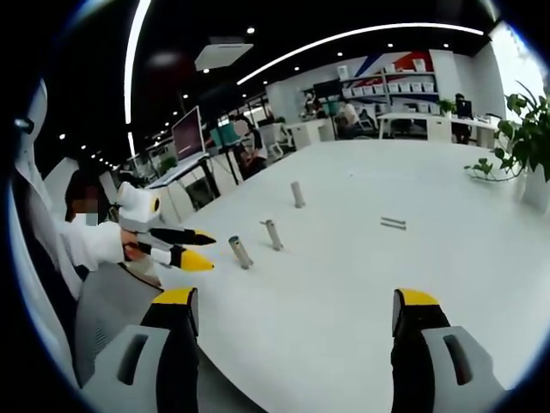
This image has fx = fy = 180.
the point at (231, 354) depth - 17.4 centimetres.
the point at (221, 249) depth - 39.3 centimetres.
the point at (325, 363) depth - 14.5 centimetres.
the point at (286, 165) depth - 86.2 centimetres.
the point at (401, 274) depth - 21.3 centimetres.
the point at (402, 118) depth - 221.5 centimetres.
